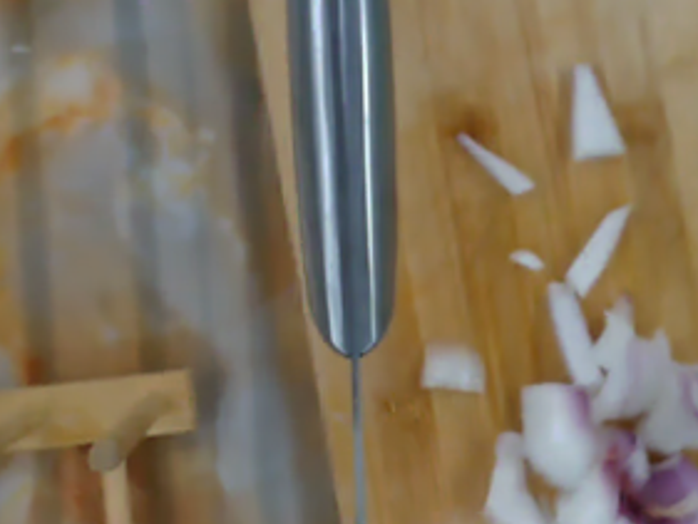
**Question:** What's the depth to point [510, 271]?
1. 747 mm
2. 397 mm
**Answer:** 2.

**Question:** How far from the camera would you say point [28, 50] is?
1. 1910 mm
2. 687 mm
3. 412 mm
4. 1146 mm
**Answer:** 3.

**Question:** depth from camera for point [284, 276]
1. 715 mm
2. 414 mm
**Answer:** 2.

**Question:** Could you estimate how far point [334, 189] is from the camera?
1. 159 mm
2. 268 mm
**Answer:** 1.

**Question:** What's the distance from my viewpoint to point [75, 306]?
1. 266 mm
2. 413 mm
**Answer:** 2.

**Question:** Depth estimate for point [659, 249], please.
1. 236 mm
2. 398 mm
**Answer:** 2.

